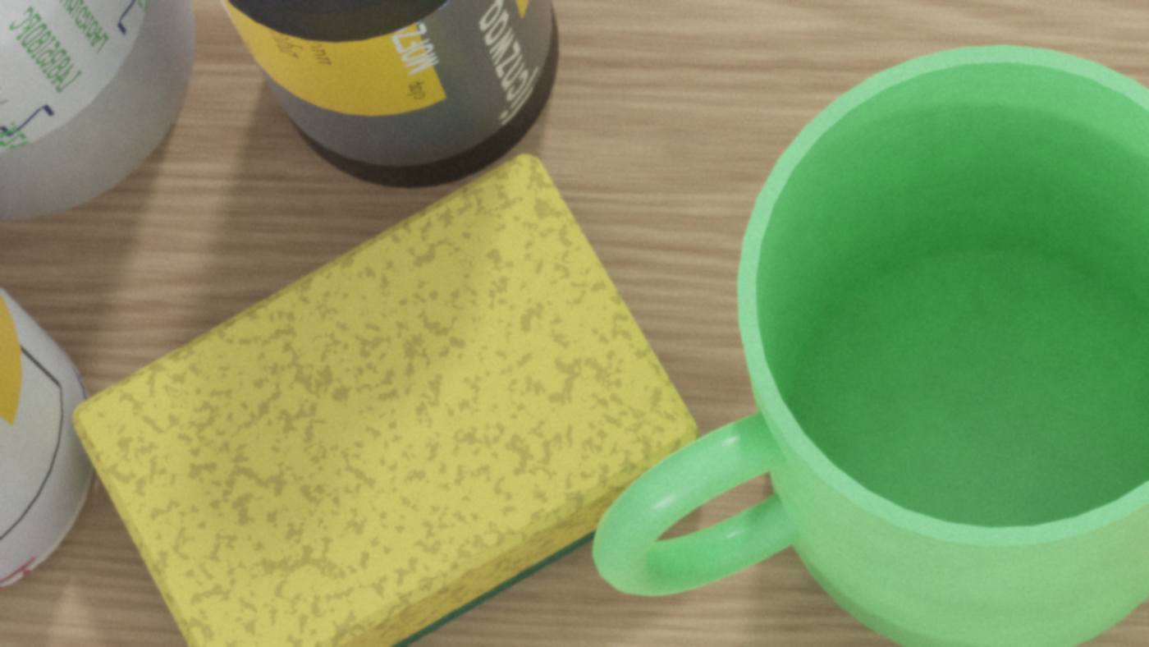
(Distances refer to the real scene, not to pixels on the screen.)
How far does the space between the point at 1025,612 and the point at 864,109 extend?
3.86 inches

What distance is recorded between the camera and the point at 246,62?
666 mm

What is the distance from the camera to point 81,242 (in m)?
0.66

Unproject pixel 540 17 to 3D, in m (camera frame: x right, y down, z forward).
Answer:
(-0.007, -0.061, 0.629)

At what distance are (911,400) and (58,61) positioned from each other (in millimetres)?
180

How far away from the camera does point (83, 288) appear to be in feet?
2.15

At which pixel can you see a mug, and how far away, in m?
[938, 362], 0.628 m

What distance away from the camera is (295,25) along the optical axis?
567mm

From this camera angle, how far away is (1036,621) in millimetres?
575

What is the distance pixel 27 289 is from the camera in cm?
65.7

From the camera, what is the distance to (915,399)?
627 mm

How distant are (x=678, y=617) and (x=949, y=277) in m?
0.09

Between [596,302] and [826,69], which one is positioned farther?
[826,69]

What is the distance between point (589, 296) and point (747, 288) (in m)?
0.09

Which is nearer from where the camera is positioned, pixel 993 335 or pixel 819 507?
pixel 819 507

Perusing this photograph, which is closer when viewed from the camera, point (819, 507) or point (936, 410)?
point (819, 507)

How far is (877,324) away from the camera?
2.072ft

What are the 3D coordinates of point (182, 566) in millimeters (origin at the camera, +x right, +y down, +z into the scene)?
(-75, 47, 605)
